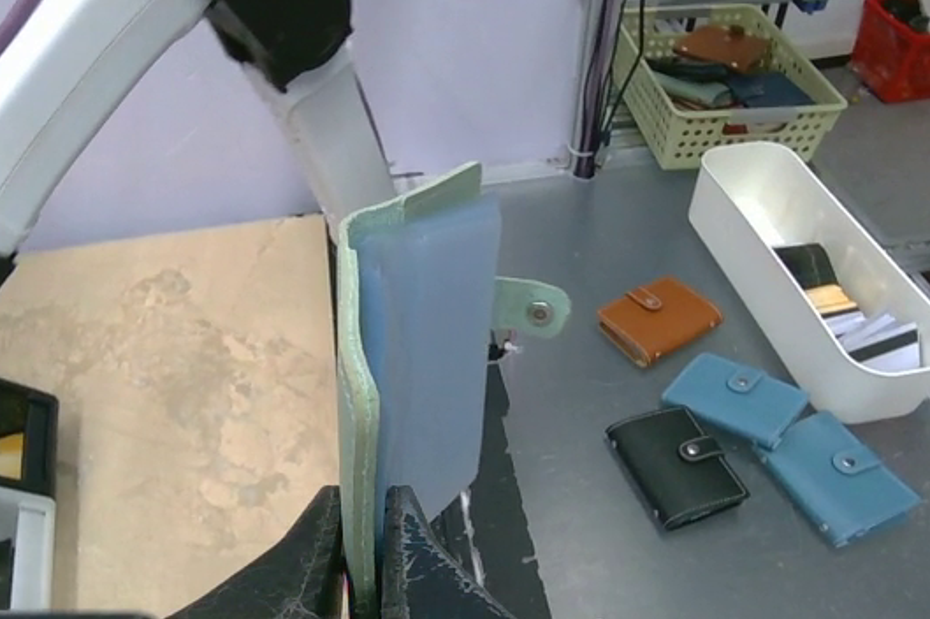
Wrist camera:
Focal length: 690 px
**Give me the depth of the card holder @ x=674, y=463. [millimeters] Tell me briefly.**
From where the picture was taken, the card holder @ x=674, y=463 is about 581 mm away.

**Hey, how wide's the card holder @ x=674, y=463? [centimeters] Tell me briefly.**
The true width of the card holder @ x=674, y=463 is 8.2 cm.

